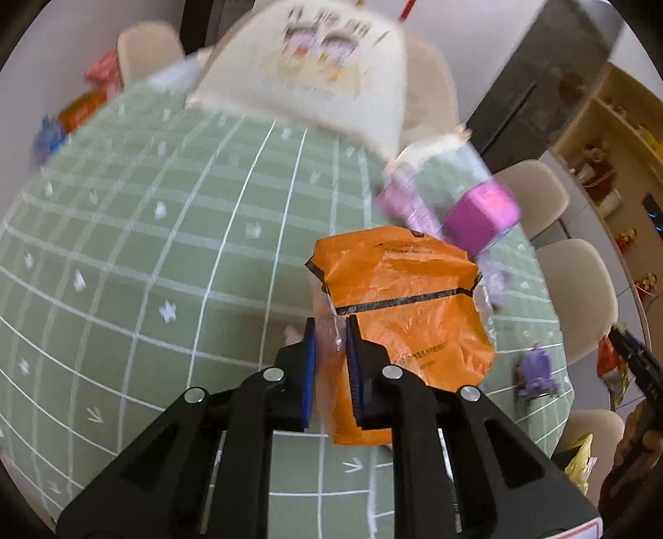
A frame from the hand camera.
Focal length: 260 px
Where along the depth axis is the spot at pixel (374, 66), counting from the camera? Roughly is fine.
~30 cm
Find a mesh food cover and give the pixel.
No mesh food cover in this image
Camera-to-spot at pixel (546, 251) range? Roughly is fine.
~63 cm
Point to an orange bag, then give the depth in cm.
(404, 307), 14 cm
